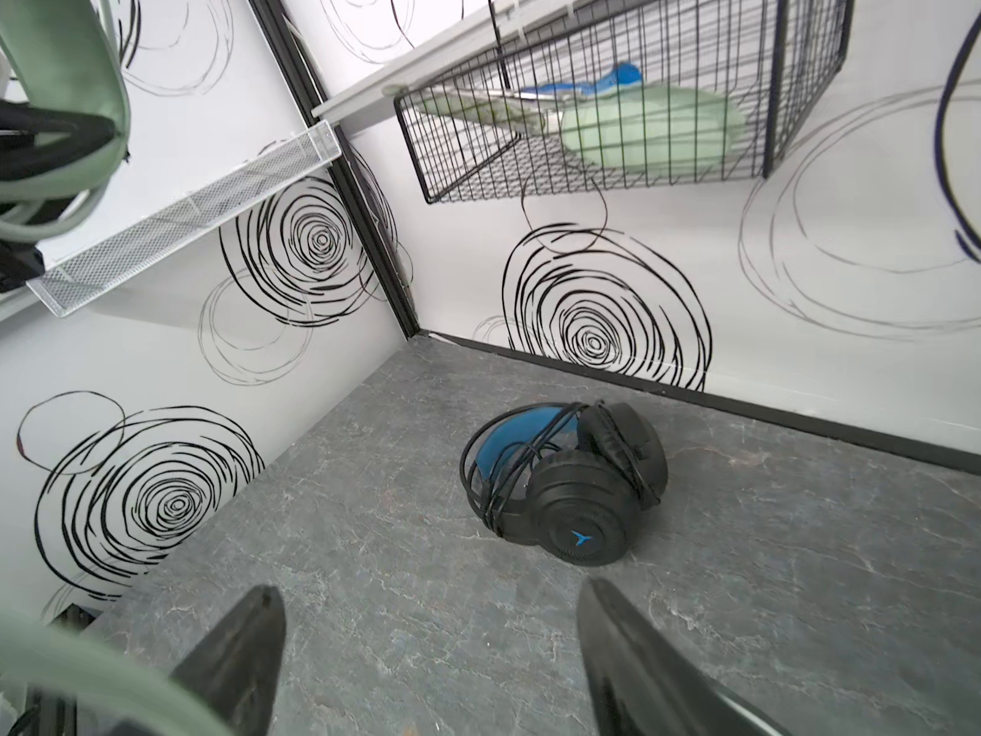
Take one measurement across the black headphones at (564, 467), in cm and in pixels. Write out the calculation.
Physical size ≈ 14.3 cm
Edge pixels: (537, 545), (587, 404)
Size in pixels = √((587 - 537)² + (545 - 404)²) = 150 px
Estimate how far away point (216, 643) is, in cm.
7.2
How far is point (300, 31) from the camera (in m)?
0.664
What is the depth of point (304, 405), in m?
0.822
